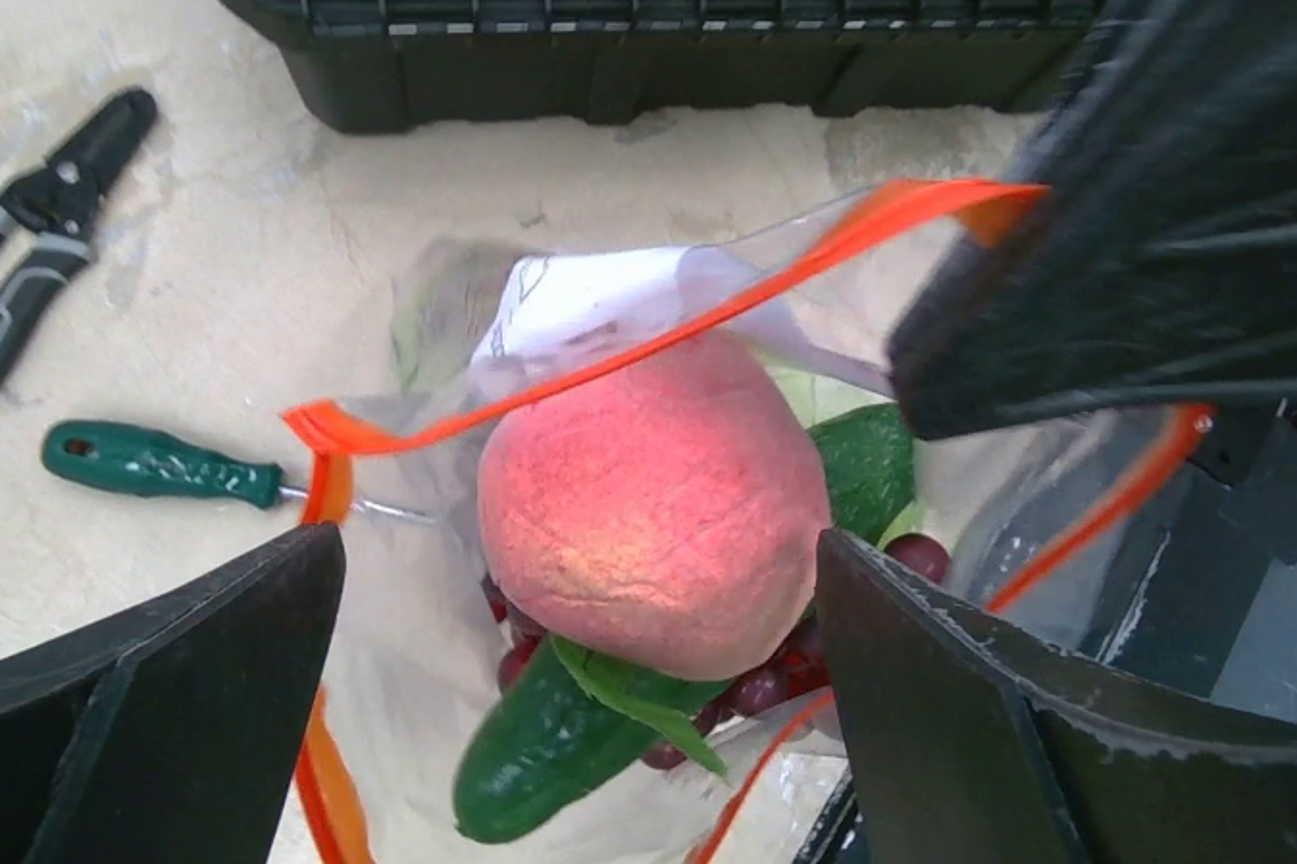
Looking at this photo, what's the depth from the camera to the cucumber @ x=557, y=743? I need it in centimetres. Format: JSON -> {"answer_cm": 18.6}
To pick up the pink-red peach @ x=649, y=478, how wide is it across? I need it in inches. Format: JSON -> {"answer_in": 2.6}
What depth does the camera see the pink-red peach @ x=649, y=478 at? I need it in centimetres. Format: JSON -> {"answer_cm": 15.5}
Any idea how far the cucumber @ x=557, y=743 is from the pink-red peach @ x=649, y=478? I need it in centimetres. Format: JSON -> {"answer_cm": 7.2}
